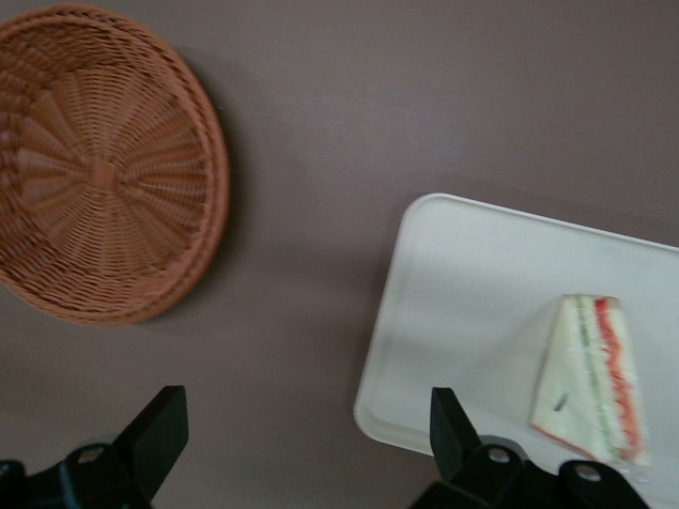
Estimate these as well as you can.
Measure the straight-line distance from the surface at 183,30 to the sandwich @ 591,382. In inches, please. Just the number. Answer: 19.3
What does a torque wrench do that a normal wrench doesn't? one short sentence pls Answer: It lets you tighten a fastener to a specific torque.
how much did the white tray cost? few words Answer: Can't tell from the photo.
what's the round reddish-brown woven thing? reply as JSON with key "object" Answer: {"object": "wicker basket"}
Estimate how far from the lens the cream-beige tray @ 467,287 is. In inches, please. Just the number. Answer: 15.9
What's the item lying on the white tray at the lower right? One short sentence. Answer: It's a wedge-shaped sandwich.
